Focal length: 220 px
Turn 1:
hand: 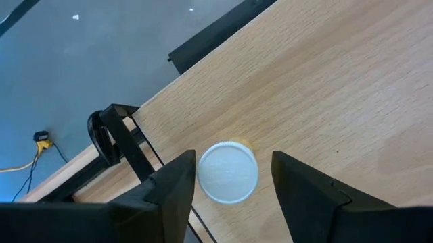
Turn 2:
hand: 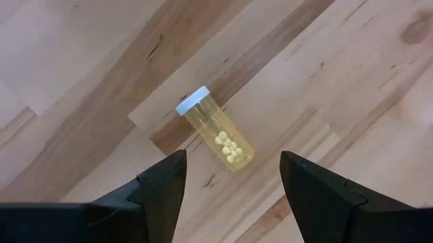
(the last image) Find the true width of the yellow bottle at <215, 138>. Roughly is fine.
1 inch.
